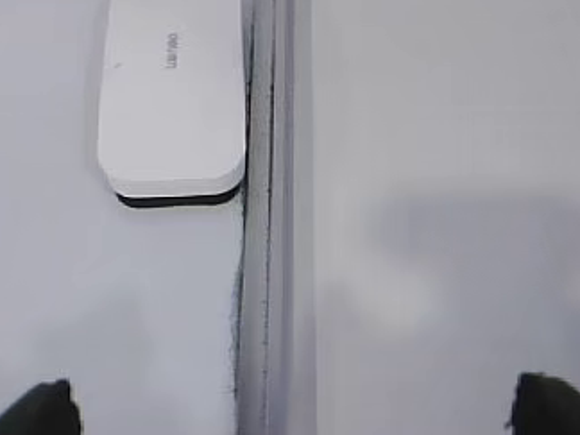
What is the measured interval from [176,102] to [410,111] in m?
0.120

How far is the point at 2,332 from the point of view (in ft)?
1.119

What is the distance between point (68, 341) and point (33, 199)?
76 millimetres

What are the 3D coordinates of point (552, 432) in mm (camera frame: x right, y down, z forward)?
(31, 25, 102)

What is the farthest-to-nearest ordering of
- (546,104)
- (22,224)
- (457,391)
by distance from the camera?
1. (546,104)
2. (22,224)
3. (457,391)

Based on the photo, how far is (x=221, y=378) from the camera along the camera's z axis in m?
0.323

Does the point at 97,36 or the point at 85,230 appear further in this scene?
the point at 97,36

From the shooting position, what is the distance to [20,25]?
454 millimetres

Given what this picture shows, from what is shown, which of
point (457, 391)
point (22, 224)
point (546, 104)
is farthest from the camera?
point (546, 104)

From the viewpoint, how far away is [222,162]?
1.169 ft

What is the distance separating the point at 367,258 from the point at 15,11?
0.232 meters

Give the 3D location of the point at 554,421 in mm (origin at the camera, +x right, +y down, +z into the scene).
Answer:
(31, 24, 102)

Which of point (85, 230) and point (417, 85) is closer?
point (85, 230)

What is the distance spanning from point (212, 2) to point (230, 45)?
0.032 metres

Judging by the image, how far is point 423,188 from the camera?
39.5cm

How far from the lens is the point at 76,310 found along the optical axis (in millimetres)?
346

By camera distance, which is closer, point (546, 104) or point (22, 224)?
point (22, 224)

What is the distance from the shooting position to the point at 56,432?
0.351ft

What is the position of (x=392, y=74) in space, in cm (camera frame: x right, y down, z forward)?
(5.2, -7.2, 44.2)

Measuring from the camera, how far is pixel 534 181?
39.7 cm

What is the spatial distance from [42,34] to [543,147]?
25.3 centimetres

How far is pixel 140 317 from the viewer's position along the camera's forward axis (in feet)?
1.121

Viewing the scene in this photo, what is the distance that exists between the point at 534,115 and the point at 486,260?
0.092m
